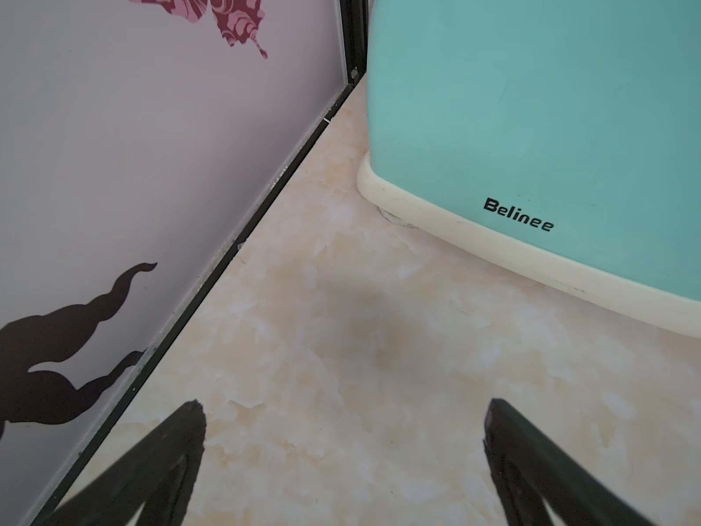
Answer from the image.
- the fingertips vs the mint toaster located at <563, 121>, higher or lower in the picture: lower
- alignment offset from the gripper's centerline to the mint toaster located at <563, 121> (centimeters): 10 to the right / 8 up
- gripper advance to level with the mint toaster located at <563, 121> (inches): 3
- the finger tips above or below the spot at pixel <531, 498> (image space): above
